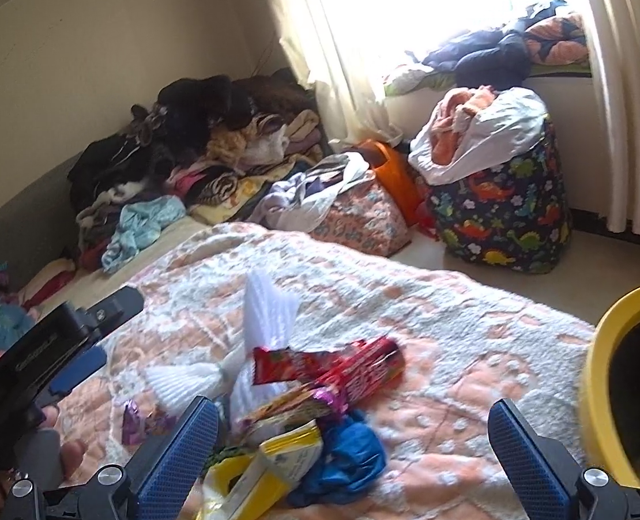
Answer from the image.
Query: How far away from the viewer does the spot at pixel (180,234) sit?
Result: That's 44.7 in.
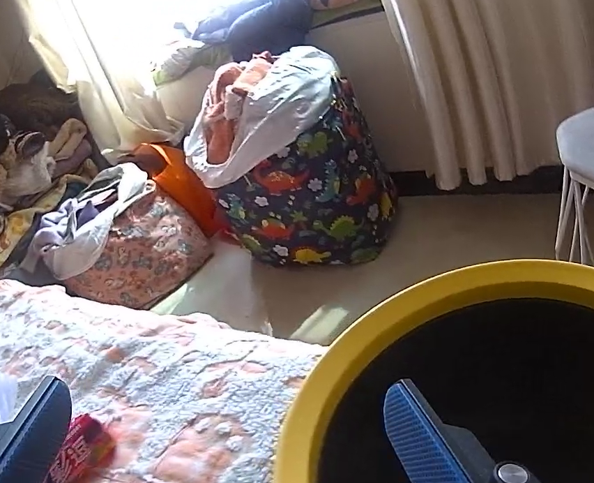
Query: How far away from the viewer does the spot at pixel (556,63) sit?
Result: That's 35.9 in.
